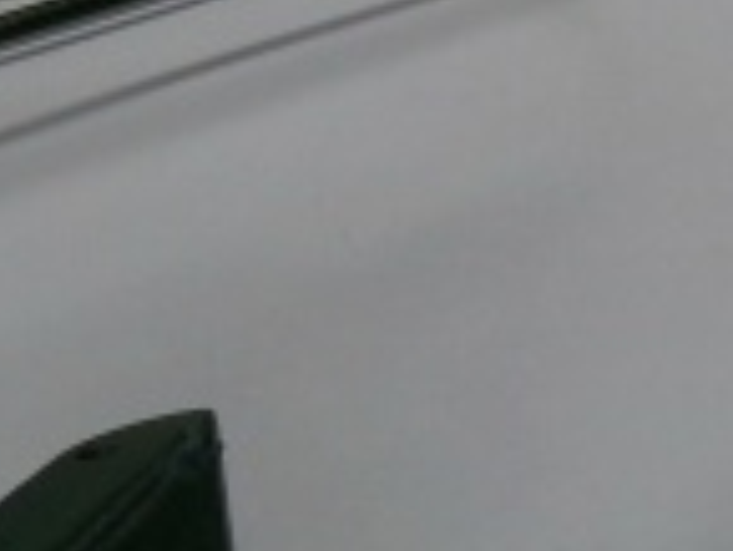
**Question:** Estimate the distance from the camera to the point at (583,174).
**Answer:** 199 millimeters

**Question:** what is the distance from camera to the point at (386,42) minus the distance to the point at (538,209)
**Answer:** 33 millimeters

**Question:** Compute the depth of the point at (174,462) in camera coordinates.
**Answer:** 91 millimeters

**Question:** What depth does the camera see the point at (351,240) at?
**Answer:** 192 millimeters

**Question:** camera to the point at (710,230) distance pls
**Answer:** 188 millimeters

